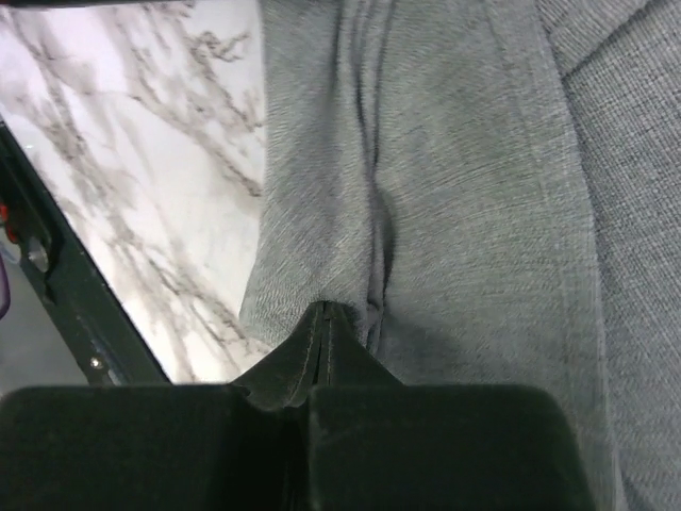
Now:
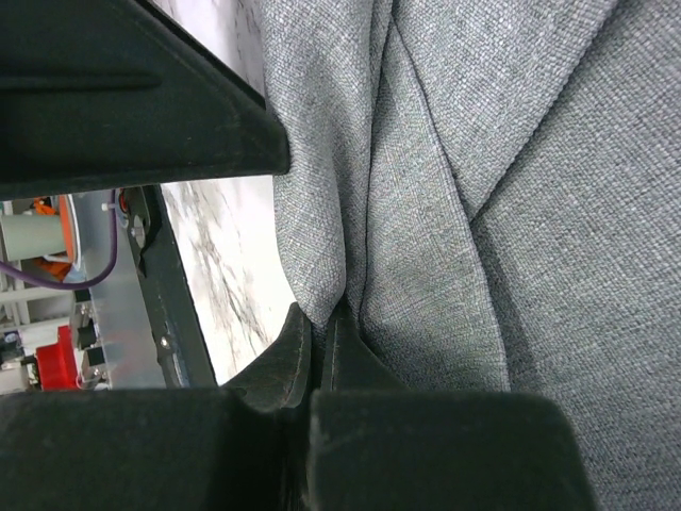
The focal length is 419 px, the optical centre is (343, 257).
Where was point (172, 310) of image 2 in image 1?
[97, 325]
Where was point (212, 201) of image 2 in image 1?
[121, 188]
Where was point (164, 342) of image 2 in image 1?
[95, 362]
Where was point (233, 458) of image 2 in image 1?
on the gripper
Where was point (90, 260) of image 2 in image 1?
out of view
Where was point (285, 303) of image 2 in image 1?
[222, 252]
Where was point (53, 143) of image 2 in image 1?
out of view
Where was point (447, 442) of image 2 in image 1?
on the gripper
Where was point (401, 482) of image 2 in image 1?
on the gripper
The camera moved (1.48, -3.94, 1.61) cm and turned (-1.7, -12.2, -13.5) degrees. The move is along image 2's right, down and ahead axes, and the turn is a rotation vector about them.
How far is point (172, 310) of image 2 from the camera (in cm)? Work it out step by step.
In image 1: (97, 325)
Lens distortion: small
With the camera's turn undone = (97, 325) rotated by (1.7, 12.2, 13.5) degrees = (198, 263)
Shift in y = 263 - 310 = -47 px
Pixels from centre = 263 - 257 = 6 px
Depth = (focal length * move down - pixels from centre * move ahead) / shift = (419 * (-3.94) - 6 * 1.61) / (-47) = (-1650.86 - 9.66) / (-47) = -1660.52 / (-47) = 35.3 cm
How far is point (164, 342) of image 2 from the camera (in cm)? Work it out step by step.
In image 1: (95, 362)
Lens distortion: small
With the camera's turn undone = (95, 362) rotated by (1.7, 12.2, 13.5) degrees = (190, 295)
Shift in y = 295 - 342 = -47 px
Pixels from centre = 295 - 257 = 38 px
Depth = (focal length * move down - pixels from centre * move ahead) / shift = (419 * (-3.94) - 38 * 1.61) / (-47) = (-1650.86 - 61.18) / (-47) = -1712.04 / (-47) = 36.4 cm
